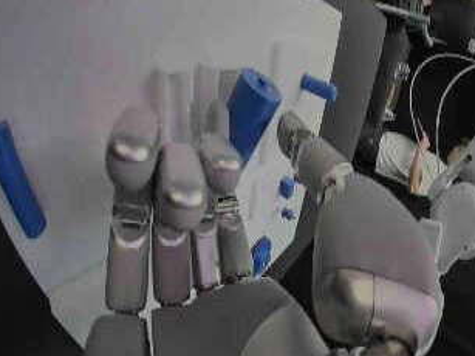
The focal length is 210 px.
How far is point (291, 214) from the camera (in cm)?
32.8
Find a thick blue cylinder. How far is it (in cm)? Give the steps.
Pixel: (254, 107)
Endpoints: (226, 103), (267, 124)
Apparent size = √((267 − 226)² + (124 − 103)²) = 46 px
Real size ≈ 3.2 cm
Depth = focal length × real size / apparent size = 210 × 3.2 / 46 = 14.6 cm
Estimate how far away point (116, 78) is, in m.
0.095
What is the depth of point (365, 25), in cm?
37.0
